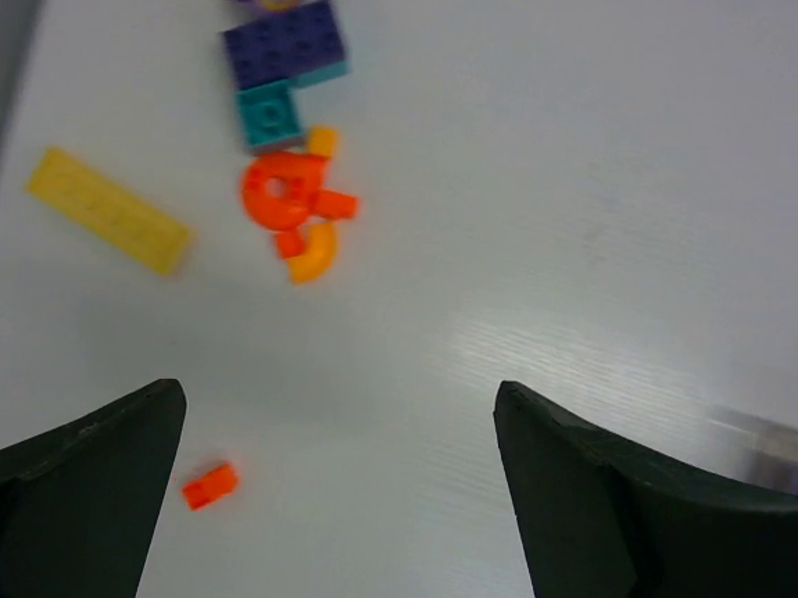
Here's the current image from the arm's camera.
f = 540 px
Operator: How far forward of the tool tip is the small yellow brick at (63, 183), along the tool axis (centimeters)? No need to be exact.
Robot: ~18 cm.
Operator: Test item: indicate whether the small yellow brick at (63, 183) is located left or right of the gripper.
Robot: Left.
Operator: Lateral offset, tool tip to the purple brick at (278, 46) (centimeters)? No need to be exact.
Robot: Left by 4 cm.
Operator: Determine the axial distance between the fingertips and the purple brick at (278, 46). I need it in centimeters. No need to be exact.
Robot: ~22 cm.
